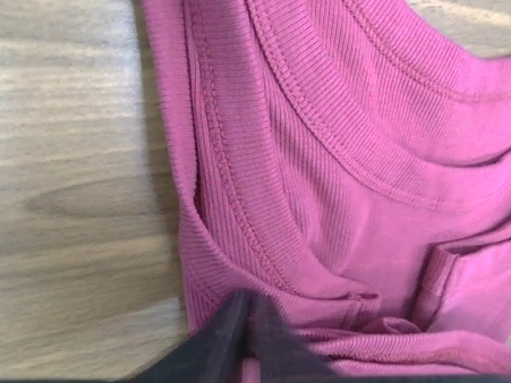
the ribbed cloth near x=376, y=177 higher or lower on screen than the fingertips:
higher
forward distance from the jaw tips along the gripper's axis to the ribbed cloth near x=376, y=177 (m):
0.051
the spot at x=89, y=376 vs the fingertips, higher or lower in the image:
lower
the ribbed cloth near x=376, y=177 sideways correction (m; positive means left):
-0.049
